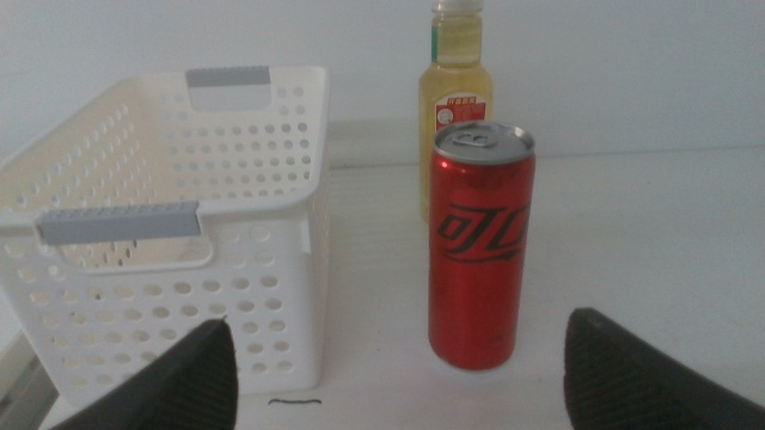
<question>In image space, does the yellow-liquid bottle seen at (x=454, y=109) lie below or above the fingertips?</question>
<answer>above</answer>
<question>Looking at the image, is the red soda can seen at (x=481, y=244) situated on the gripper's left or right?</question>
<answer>right</answer>
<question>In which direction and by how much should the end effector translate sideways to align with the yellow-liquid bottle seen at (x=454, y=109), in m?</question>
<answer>0.055 right</answer>
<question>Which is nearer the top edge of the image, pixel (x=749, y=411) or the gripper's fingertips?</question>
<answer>the gripper's fingertips</answer>
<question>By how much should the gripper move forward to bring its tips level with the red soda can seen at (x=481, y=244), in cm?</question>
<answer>15.8</answer>
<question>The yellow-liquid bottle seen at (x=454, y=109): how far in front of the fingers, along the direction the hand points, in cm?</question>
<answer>33.6</answer>
